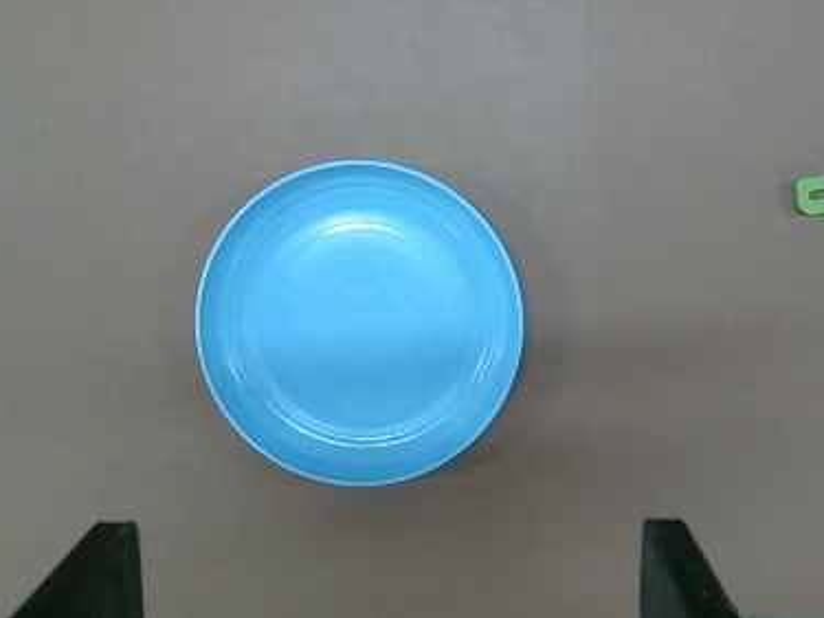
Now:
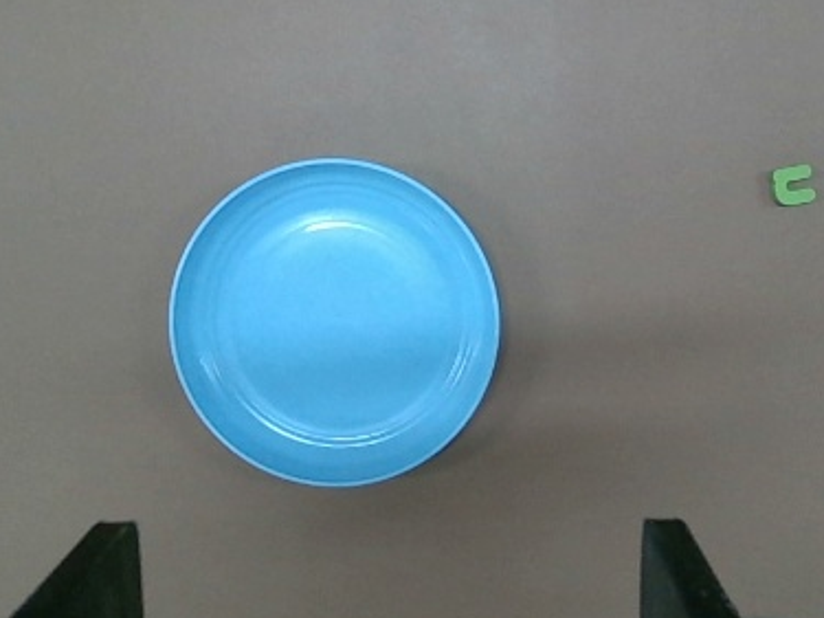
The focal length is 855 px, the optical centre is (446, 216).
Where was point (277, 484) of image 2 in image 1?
[299, 483]
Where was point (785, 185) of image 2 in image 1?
[808, 195]
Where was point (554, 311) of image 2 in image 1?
[577, 315]
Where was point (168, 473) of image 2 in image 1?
[189, 471]
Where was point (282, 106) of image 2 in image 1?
[311, 108]
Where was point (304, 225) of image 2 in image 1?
[330, 225]
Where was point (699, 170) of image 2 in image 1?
[723, 178]
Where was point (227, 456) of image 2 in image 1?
[249, 454]
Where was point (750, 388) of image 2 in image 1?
[769, 395]
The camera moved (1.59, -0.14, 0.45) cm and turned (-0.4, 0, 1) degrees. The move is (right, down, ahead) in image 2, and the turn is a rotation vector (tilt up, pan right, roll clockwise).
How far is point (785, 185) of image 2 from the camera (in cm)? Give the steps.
In image 1: (808, 195)
Lens distortion: small
Without the rotation = (808, 195) rotated by (0.4, 0, -1) degrees = (808, 183)
Disparity in x = 808 - 785 = 23 px
Pixels from centre = 808 - 446 = 362 px
Depth = (focal length * move right - pixels from centre * move ahead) / disparity = (855 * 1.59 - 362 * 0.45) / 23 = (1359.45 - 162.9) / 23 = 1196.55 / 23 = 52.0 cm
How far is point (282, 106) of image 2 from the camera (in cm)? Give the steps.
In image 1: (311, 108)
Lens distortion: small
Without the rotation = (311, 108) rotated by (0.4, 0, -1) degrees = (309, 104)
Disparity in x = 309 - 282 = 27 px
Pixels from centre = 309 - 446 = -137 px
Depth = (focal length * move right - pixels from centre * move ahead) / disparity = (855 * 1.59 - (-137) * 0.45) / 27 = (1359.45 - (-61.65)) / 27 = 1421.1 / 27 = 52.6 cm
